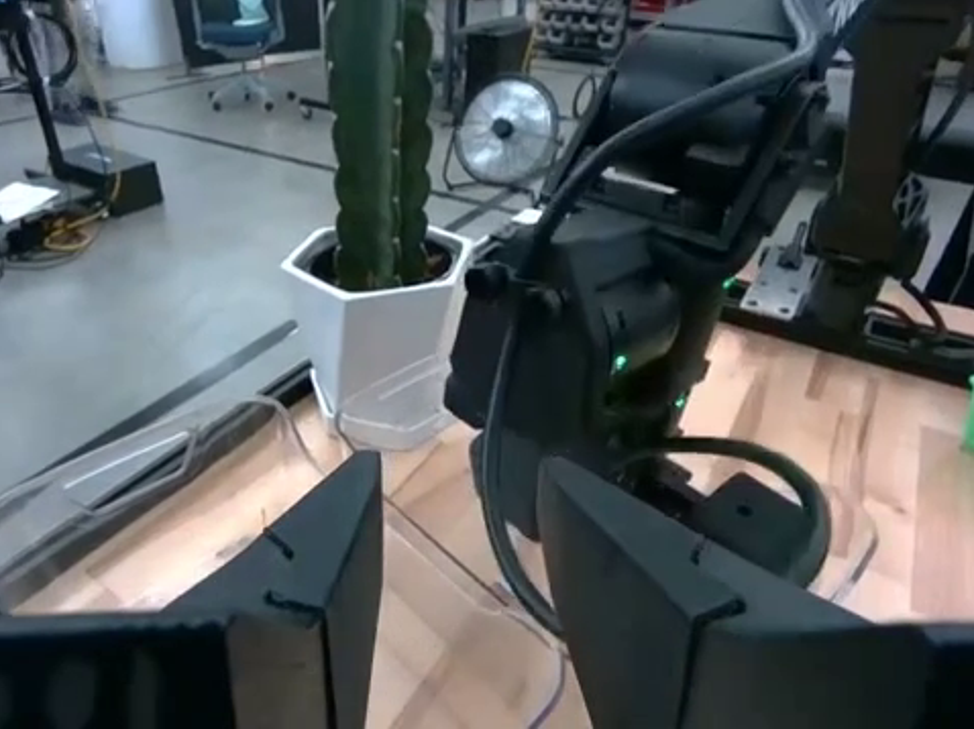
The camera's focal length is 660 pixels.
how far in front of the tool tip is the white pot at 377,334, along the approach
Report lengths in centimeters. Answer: 34.1
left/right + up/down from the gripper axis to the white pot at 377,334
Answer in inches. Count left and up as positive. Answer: (+1.3, -3.1)
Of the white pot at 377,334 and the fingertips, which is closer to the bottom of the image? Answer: the fingertips
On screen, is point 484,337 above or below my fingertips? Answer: above
